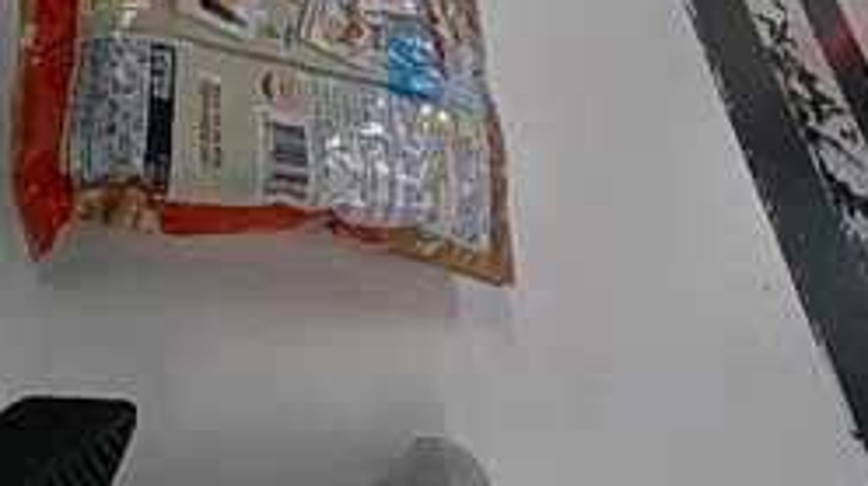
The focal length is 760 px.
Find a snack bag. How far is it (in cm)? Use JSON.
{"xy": [257, 96], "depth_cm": 28.3}
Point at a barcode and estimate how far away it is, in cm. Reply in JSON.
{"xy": [285, 134], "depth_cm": 28.1}
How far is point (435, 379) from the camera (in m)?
0.33
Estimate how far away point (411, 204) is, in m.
0.30
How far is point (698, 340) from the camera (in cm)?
43.5
